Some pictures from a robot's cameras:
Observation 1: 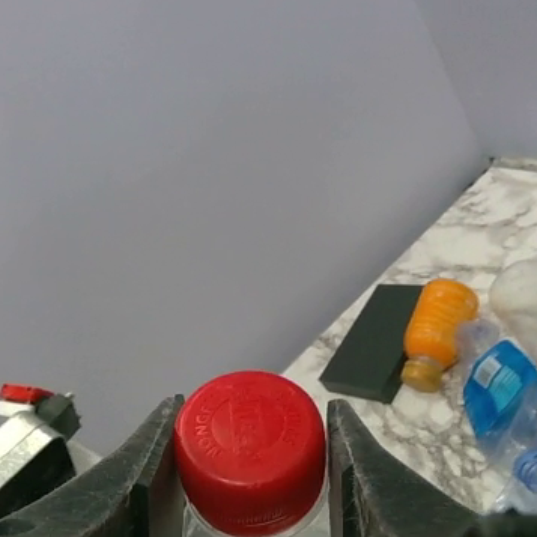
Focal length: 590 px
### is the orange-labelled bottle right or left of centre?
Right.

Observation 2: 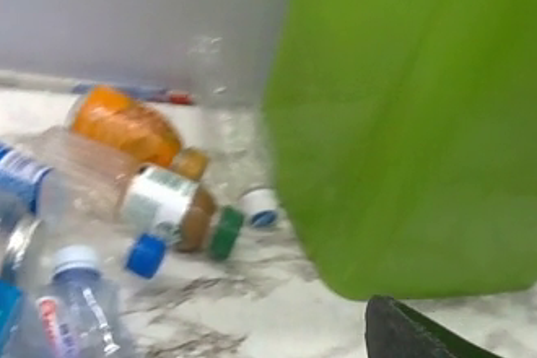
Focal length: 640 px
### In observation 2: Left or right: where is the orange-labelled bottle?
Left.

